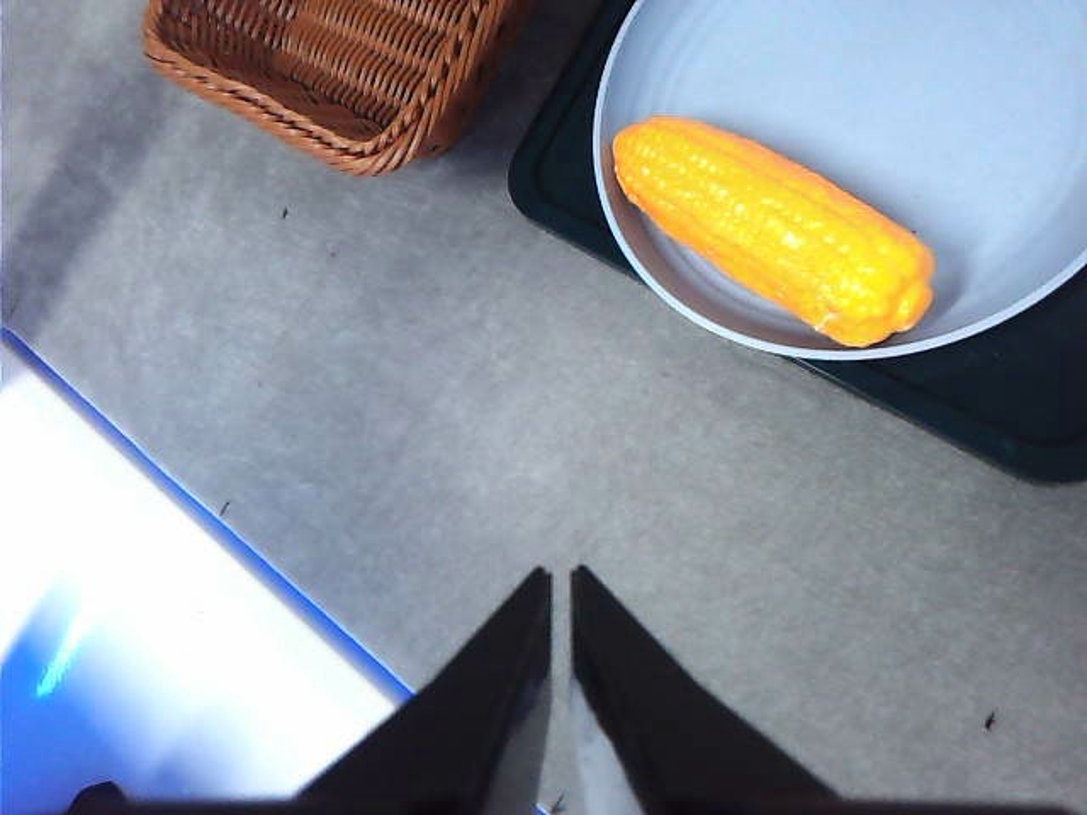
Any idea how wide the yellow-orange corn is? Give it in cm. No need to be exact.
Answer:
5 centimeters
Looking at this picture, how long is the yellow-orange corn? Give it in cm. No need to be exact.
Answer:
13 centimeters
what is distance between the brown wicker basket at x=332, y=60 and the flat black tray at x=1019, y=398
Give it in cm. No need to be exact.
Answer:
36 centimeters
